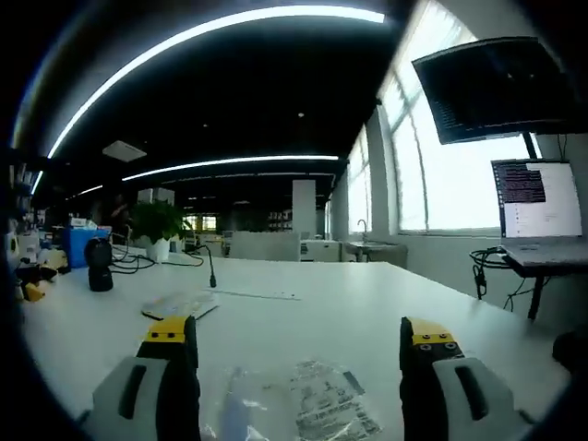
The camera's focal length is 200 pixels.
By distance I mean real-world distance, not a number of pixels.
<question>Distance from the point at (398, 203) to the point at (381, 174)?</question>
<answer>Somewhere around 0.44 meters.</answer>
<question>Is the point at (393, 93) more distant from the camera than 4 meters? True or false?</question>
<answer>false</answer>
<question>Distance of the point at (225, 221) relative to the point at (393, 93)?</question>
<answer>I'd say 4.88 meters.</answer>
<question>what depth is the point at (237, 337) at</question>
<answer>Estimated at 0.26 meters.</answer>
